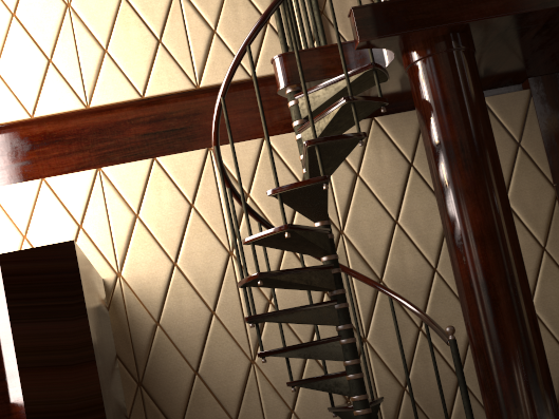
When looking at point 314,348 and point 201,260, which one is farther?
point 201,260

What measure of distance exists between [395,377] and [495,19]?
1871 mm

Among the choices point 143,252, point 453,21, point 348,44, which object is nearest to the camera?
point 453,21

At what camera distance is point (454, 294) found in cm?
505

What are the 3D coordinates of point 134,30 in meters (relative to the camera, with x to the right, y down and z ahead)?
(-0.79, -0.98, 5.17)

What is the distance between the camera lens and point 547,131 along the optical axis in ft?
17.3

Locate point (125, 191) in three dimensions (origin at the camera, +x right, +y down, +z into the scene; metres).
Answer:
(-0.82, -0.10, 4.98)

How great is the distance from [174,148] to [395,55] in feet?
4.50

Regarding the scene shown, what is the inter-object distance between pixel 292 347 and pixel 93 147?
1618mm

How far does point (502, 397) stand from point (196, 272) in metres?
1.72

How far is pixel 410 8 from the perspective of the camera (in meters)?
4.21

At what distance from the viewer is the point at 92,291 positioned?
408 cm

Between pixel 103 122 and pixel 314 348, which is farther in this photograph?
pixel 103 122

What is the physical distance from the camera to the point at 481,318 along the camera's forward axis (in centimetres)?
412

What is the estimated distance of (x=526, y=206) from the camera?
17.0 feet

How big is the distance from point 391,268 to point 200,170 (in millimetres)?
1149

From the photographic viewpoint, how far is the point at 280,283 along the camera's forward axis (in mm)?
4303

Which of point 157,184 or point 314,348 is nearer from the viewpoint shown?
point 314,348

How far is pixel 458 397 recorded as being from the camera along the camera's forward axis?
16.2ft

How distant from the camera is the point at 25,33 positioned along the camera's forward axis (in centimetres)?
511

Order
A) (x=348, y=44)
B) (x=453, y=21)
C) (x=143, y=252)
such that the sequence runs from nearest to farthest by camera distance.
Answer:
(x=453, y=21), (x=348, y=44), (x=143, y=252)

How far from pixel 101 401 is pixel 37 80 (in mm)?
2160

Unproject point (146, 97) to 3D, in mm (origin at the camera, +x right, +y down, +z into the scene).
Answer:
(-725, -606, 5116)
